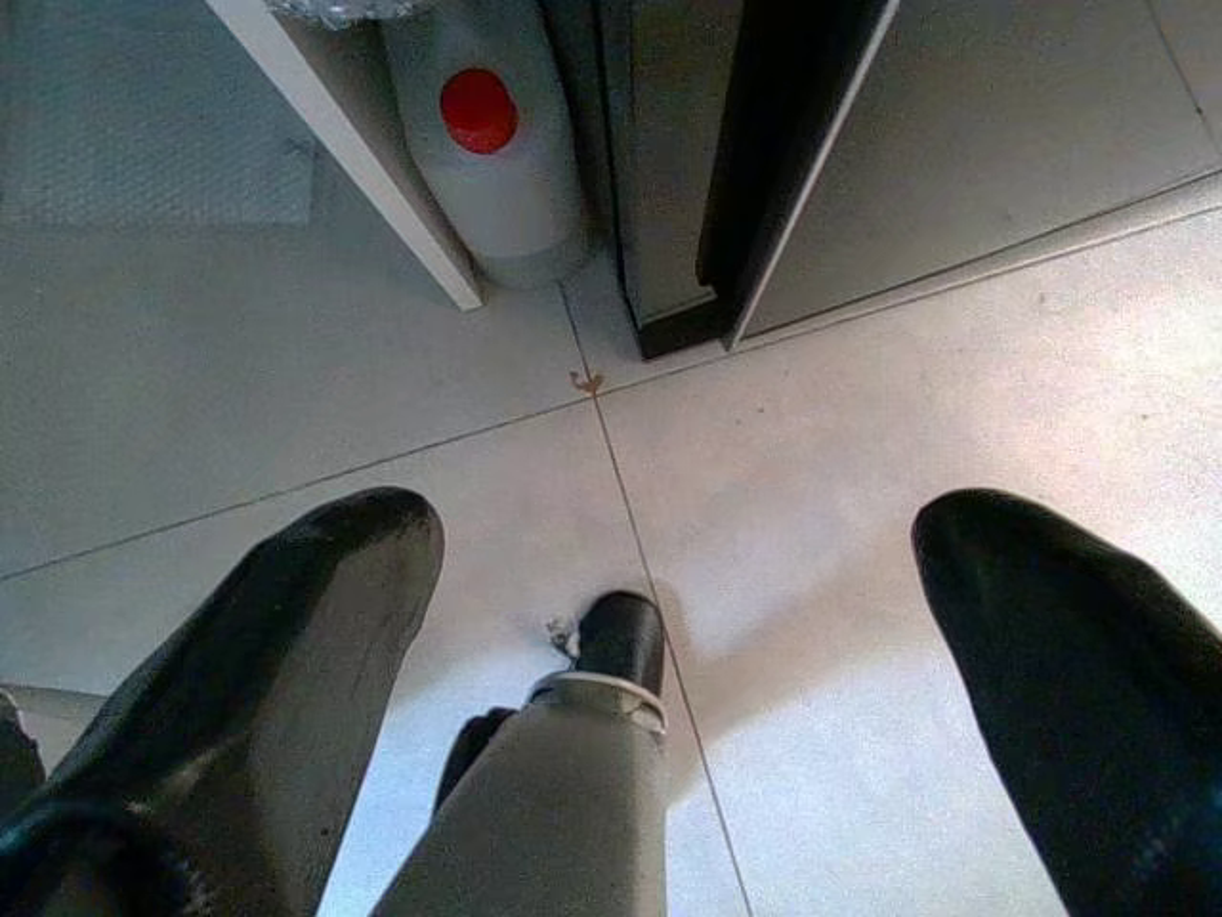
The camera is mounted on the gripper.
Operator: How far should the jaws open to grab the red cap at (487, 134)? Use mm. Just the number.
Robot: 43
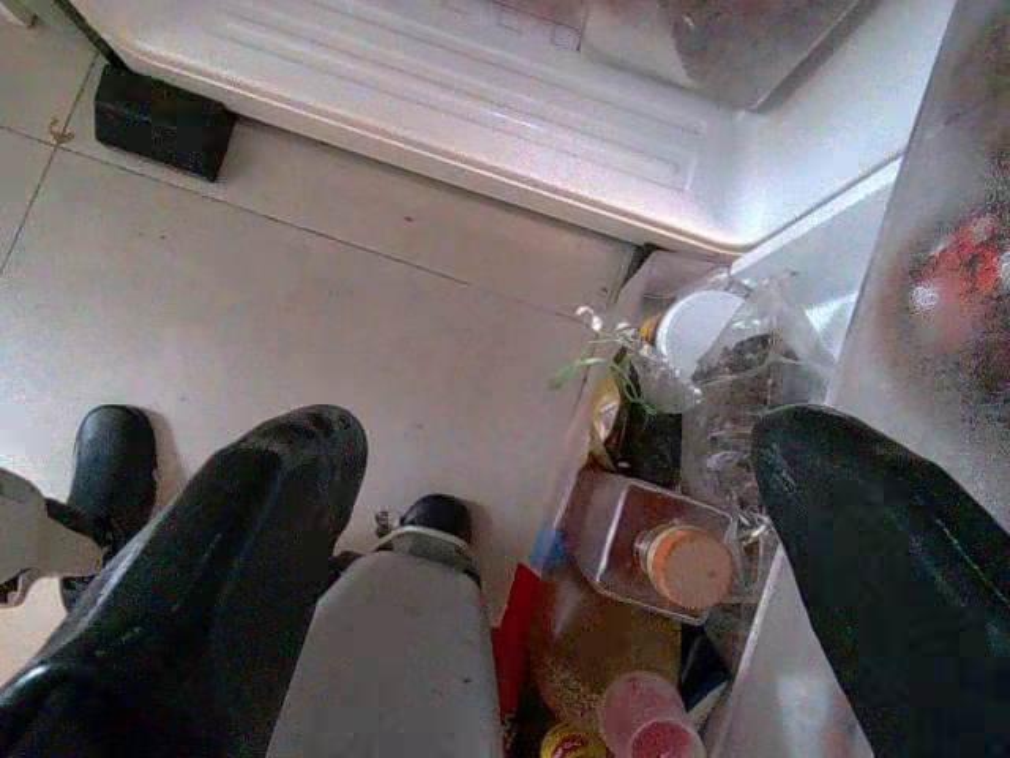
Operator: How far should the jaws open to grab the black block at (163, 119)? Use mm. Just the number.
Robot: 72
